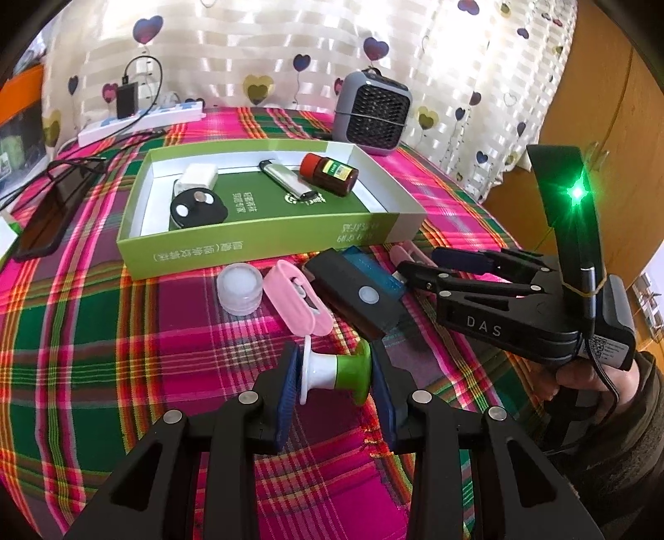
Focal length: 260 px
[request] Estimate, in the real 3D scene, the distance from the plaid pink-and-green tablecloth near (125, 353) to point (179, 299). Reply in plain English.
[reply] The actual distance between the plaid pink-and-green tablecloth near (125, 353) and point (179, 299) is close to 4.9cm.
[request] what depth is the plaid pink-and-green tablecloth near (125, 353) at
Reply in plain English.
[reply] From the lens, the plaid pink-and-green tablecloth near (125, 353) is about 10.4cm away.
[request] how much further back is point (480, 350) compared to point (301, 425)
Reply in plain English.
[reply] Point (480, 350) is farther from the camera than point (301, 425) by 5.9cm.
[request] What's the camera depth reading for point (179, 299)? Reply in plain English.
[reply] The estimated depth of point (179, 299) from the camera is 13.6cm.
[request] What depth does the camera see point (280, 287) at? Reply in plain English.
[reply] Point (280, 287) is at a depth of 13.9cm.
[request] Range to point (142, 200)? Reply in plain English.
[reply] The camera is separated from point (142, 200) by 16.3cm.
